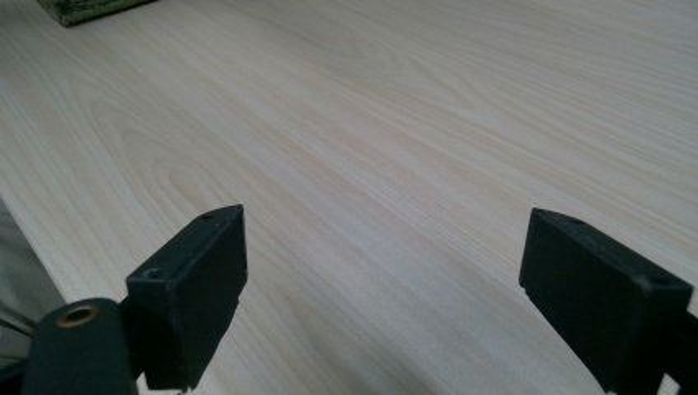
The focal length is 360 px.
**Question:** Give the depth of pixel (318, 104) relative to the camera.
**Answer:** Roughly 0.240 meters

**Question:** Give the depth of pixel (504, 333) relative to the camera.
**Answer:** Roughly 0.151 meters

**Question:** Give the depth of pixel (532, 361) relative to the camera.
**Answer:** Roughly 0.144 meters

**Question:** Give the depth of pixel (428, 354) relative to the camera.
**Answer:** Roughly 0.146 meters

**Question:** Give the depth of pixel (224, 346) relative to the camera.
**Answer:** Roughly 0.148 meters

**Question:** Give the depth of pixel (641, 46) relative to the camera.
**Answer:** Roughly 0.290 meters

